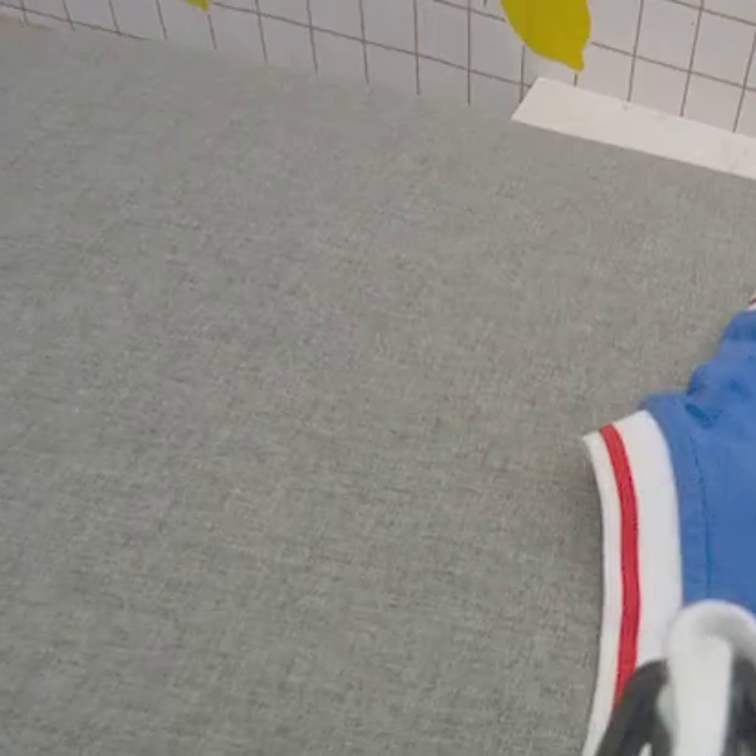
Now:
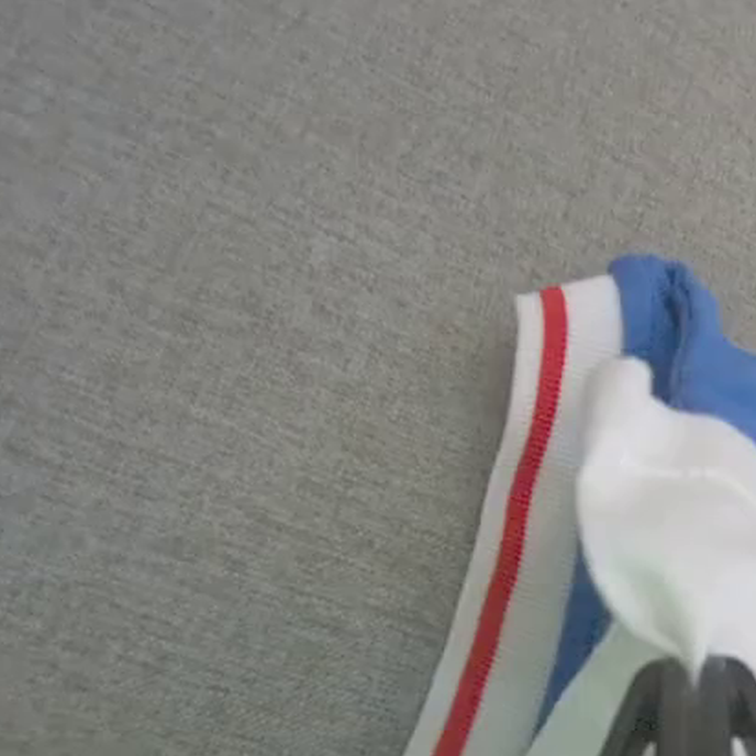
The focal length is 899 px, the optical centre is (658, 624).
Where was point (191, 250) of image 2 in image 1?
[444, 667]
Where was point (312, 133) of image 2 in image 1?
[520, 551]
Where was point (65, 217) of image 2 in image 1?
[352, 664]
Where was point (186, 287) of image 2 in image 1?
[444, 697]
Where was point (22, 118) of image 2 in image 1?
[316, 597]
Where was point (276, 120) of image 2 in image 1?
[492, 549]
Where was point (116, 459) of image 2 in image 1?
out of view
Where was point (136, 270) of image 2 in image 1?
[407, 693]
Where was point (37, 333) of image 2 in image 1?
out of view
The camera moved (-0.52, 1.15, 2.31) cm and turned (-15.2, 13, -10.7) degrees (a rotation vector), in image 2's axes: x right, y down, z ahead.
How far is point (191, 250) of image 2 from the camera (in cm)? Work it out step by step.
In image 1: (444, 667)
Lens distortion: small
Corrected for the turn = (444, 667) rotated by (15.2, -13, 10.7) degrees = (220, 352)
Shift in y = 352 - 250 = 102 px
Pixels from centre = 352 - 624 = -272 px
Depth = (focal length × move down - pixels from centre × move ahead) / shift = (899 × 1.15 - (-272) × 2.31) / 102 = (1033.85 - (-628.32)) / 102 = 1662.17 / 102 = 16.3 cm
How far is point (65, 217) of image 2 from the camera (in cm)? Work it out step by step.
In image 1: (352, 664)
Lens distortion: too large to triangulate
Depth by eye ≈ 14.8 cm
